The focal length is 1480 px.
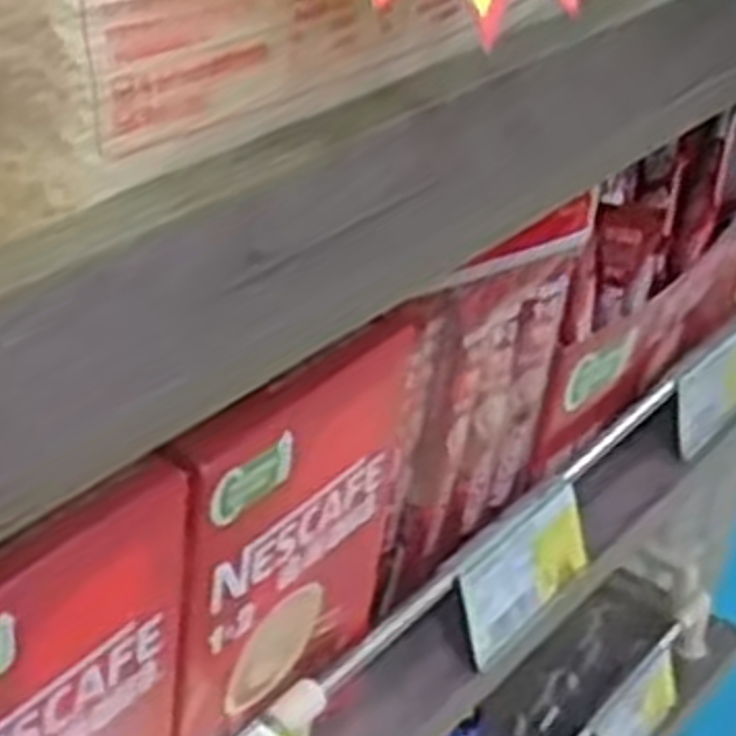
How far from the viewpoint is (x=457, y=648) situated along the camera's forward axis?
22.33 inches

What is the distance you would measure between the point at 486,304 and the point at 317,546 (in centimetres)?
11.6

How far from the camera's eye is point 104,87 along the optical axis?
0.952 ft

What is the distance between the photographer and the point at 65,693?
1.202 ft

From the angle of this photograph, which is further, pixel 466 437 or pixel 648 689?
pixel 648 689

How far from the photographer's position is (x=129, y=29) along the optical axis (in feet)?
0.96

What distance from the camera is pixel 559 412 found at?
599 mm

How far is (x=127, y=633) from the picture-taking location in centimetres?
38.1

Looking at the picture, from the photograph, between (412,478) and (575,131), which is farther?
(412,478)

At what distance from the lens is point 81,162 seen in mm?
292

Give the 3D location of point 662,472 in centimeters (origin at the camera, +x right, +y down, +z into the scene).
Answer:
(13.6, 4.8, 71.3)

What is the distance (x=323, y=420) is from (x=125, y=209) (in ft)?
0.46

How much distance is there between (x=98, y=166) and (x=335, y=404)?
0.15 metres

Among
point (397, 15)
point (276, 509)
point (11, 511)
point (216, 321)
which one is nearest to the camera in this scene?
point (11, 511)

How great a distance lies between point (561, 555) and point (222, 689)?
0.672ft

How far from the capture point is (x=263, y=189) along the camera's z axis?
323 millimetres

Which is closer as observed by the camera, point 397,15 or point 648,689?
point 397,15

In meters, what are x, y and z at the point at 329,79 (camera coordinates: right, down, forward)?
(-0.009, -0.069, 0.352)

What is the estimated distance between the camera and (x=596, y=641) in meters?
0.89

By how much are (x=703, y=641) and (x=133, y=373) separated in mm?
664

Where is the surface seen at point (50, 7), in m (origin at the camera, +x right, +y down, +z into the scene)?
(-0.061, -0.070, 0.279)

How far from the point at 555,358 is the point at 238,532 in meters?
0.21

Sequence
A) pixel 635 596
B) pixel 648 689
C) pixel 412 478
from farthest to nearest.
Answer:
pixel 635 596 → pixel 648 689 → pixel 412 478
